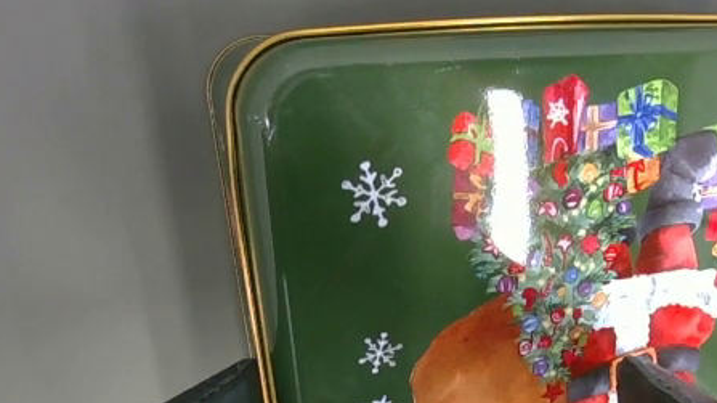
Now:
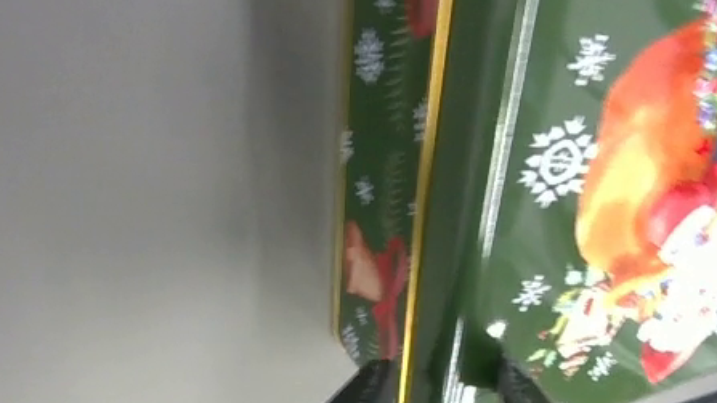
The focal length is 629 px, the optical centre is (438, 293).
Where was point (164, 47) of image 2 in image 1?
[205, 332]
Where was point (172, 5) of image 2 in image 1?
[206, 304]
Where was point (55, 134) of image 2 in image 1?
out of view
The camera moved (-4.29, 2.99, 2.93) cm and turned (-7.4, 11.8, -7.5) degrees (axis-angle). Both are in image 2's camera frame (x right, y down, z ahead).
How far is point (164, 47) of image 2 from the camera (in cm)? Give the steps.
Match in image 1: (205, 332)
Lens distortion: small
With the camera's turn undone = (205, 332) rotated by (7.4, -11.8, 7.5) degrees = (44, 207)
Parallax in y = 207 − 47 = 160 px
Pixels from centre = 207 − 293 = -86 px
Depth = (focal length × move down − pixels from centre × move ahead) ÷ parallax = (629 × 2.99 − (-86) × 2.93) ÷ 160 = (1880.71 − (-251.98)) ÷ 160 = 2132.69 ÷ 160 = 13.3 cm
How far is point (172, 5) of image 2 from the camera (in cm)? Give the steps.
Match in image 1: (206, 304)
Lens distortion: small
With the camera's turn undone = (206, 304) rotated by (7.4, -11.8, 7.5) degrees = (47, 176)
Parallax in y = 176 − 5 = 171 px
Pixels from centre = 176 − 293 = -117 px
Depth = (focal length × move down − pixels from centre × move ahead) ÷ parallax = (629 × 2.99 − (-117) × 2.93) ÷ 171 = (1880.71 − (-342.81)) ÷ 171 = 2223.52 ÷ 171 = 13.0 cm
